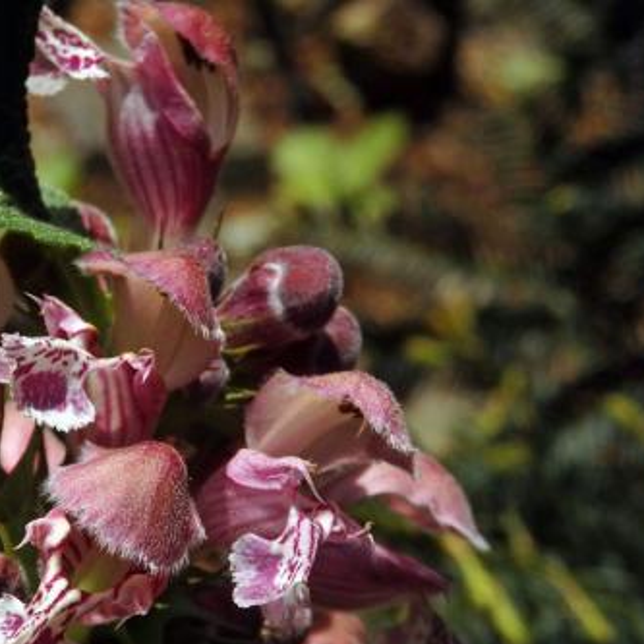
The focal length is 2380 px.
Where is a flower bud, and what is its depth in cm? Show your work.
Location: (283, 296)
Edges: (225, 329), (337, 263)
Apparent size = sqrt((337 - 225)**2 + (329 - 263)**2) = 130 px
Physical size ~ 1.2 cm
Depth = focal length * physical size / apparent size = 2380 * 1.2 / 130 = 22.0 cm
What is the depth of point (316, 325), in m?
0.218
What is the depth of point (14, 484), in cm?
22.2
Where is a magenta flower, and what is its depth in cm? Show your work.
Location: (314, 492)
Edges: (300, 625), (347, 372)
Apparent size = sqrt((347 - 300)**2 + (625 - 372)**2) = 257 px
Physical size ~ 2.3 cm
Depth = focal length * physical size / apparent size = 2380 * 2.3 / 257 = 21.3 cm
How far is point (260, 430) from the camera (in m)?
0.212
